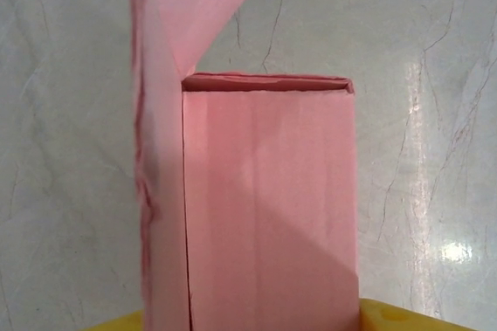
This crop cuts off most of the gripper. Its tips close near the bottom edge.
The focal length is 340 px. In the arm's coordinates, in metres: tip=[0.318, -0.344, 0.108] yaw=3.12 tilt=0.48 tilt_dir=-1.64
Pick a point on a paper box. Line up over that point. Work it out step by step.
Paper box: pixel (246, 161)
Where the gripper would land: (270, 318)
Error right in the picture ≈ -0.006 m
Error up in the picture ≈ 0.041 m
Picture right, in the arm's axes = (cos(yaw), sin(yaw)) = (cos(3.12), sin(3.12)) = (-1.000, 0.022)
Picture up, in the arm's axes = (-sin(yaw), cos(yaw)) = (-0.022, -1.000)
Move = error right × picture right + error up × picture up = -0.006 × (-1.000, 0.022) + 0.041 × (-0.022, -1.000) = (0.005, -0.041) m
Target = tip + move = (0.318, -0.344) + (0.005, -0.041) = (0.323, -0.385) m
Distance to move = √(0.005² + (-0.041)²) = 0.041 m
Lined up to begin with (within 0.02 m)? 0.041 ≥ 0.02, so no
